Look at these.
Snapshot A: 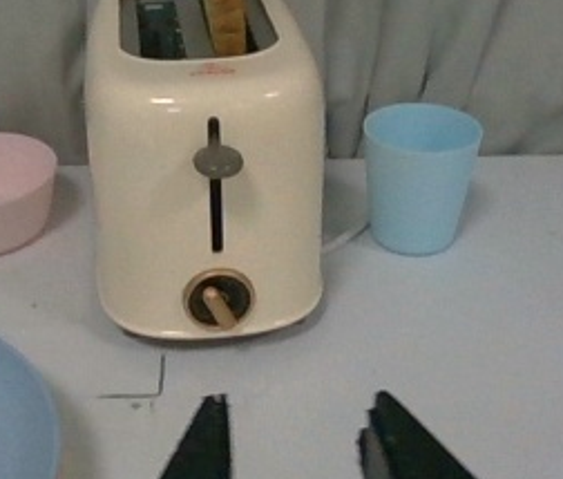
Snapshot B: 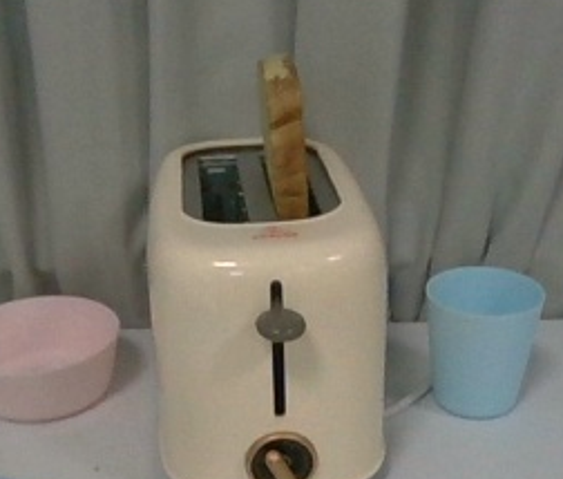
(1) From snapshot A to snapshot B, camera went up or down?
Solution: Up.
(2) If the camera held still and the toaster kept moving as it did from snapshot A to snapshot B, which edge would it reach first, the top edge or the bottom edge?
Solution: The bottom edge.
